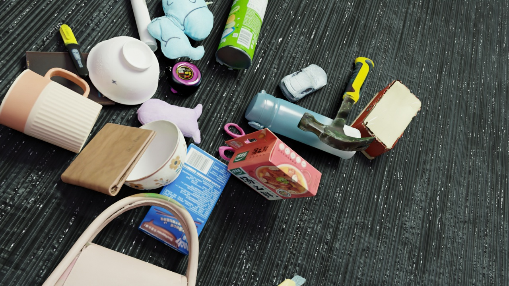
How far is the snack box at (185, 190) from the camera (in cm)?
57.7
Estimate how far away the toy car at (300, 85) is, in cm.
74.4
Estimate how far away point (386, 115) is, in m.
0.726
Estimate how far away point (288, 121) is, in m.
0.651
